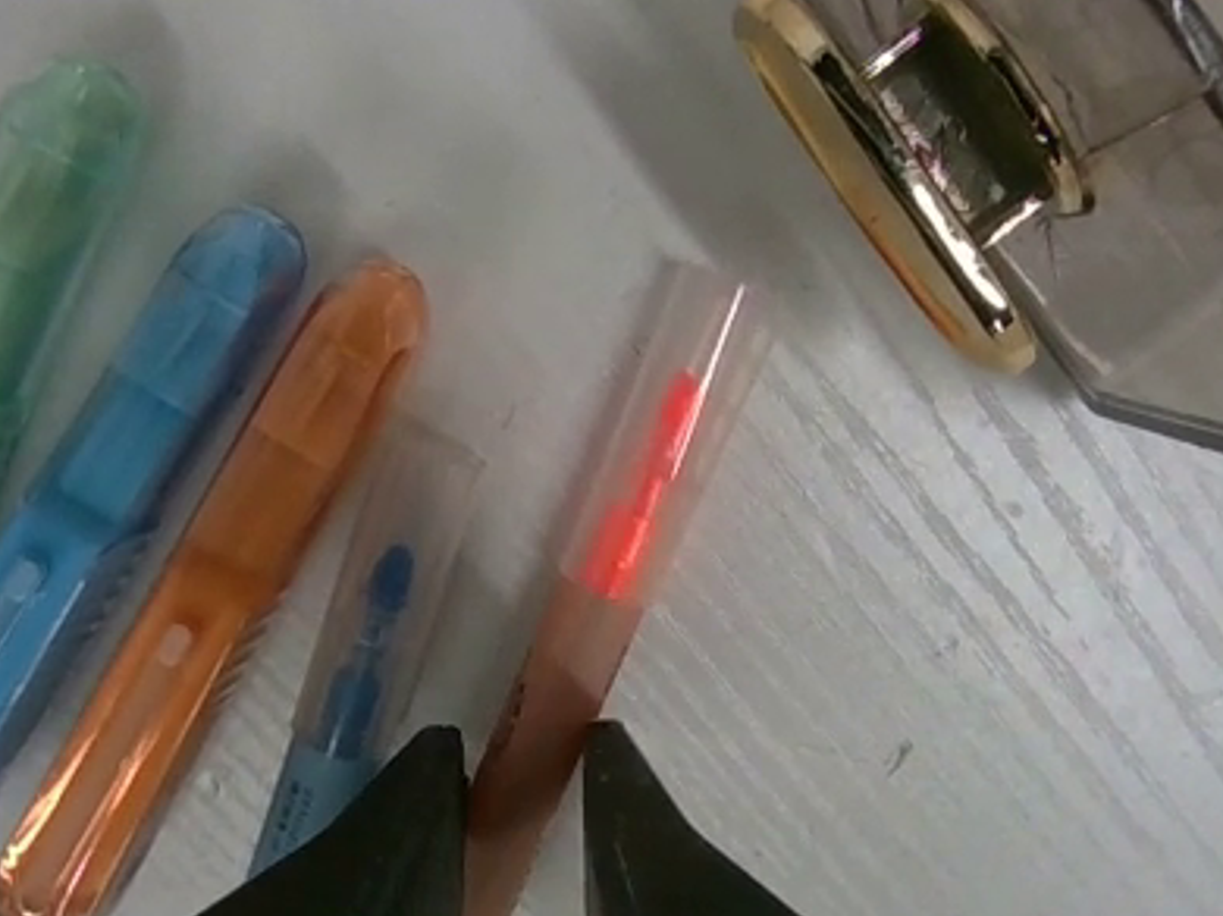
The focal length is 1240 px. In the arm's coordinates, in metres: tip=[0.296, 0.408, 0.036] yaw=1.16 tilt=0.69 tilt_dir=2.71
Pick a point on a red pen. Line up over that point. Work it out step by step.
Red pen: pixel (704, 352)
Where the gripper would land: (524, 743)
Error right in the image ≈ 0.021 m
Error up in the image ≈ 0.047 m
Image right, in the arm's axes = (cos(yaw), sin(yaw)) = (cos(1.16), sin(1.16)) = (0.399, 0.917)
Image up, in the arm's axes = (-sin(yaw), cos(yaw)) = (-0.917, 0.399)
Move = error right * image right + error up * image up = 0.021 * (0.399, 0.917) + 0.047 * (-0.917, 0.399) = (-0.035, 0.038) m
New position = tip + move = (0.296, 0.408) + (-0.035, 0.038) = (0.261, 0.446) m
Length of the move = sqrt((-0.035)^2 + 0.038^2) = 0.052 m
Lined up before the move (within 0.02 m)? 0.052 >= 0.02, so no
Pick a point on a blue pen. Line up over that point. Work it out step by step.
Blue pen: pixel (36, 597)
Where the gripper would land: (524, 743)
Error right in the image ≈ -0.051 m
Error up in the image ≈ 0.022 m
Image right, in the arm's axes = (cos(yaw), sin(yaw)) = (cos(1.16), sin(1.16)) = (0.399, 0.917)
Image up, in the arm's axes = (-sin(yaw), cos(yaw)) = (-0.917, 0.399)
Move = error right * image right + error up * image up = -0.051 * (0.399, 0.917) + 0.022 * (-0.917, 0.399) = (-0.041, -0.038) m
New position = tip + move = (0.296, 0.408) + (-0.041, -0.038) = (0.255, 0.370) m
Length of the move = sqrt((-0.041)^2 + (-0.038)^2) = 0.056 m
Lined up before the move (within 0.02 m)? 0.056 >= 0.02, so no
